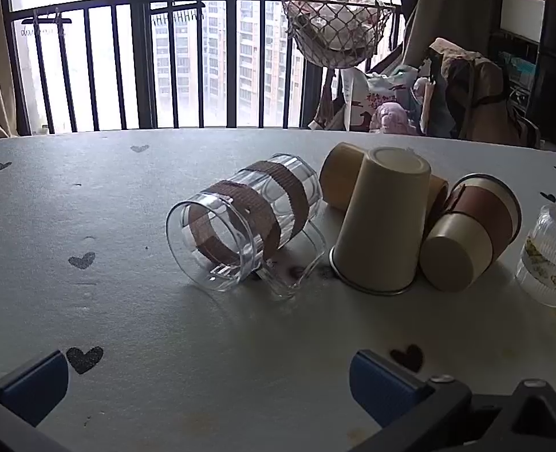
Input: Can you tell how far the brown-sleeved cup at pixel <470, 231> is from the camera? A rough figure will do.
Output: 33 cm
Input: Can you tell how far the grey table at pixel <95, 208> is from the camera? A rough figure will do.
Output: 42 cm
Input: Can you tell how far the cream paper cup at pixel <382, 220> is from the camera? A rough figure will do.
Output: 32 cm
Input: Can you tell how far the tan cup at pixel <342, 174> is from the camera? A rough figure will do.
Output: 43 cm
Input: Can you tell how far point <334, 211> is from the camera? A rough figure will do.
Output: 45 cm
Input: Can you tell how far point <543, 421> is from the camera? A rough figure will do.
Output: 8 cm
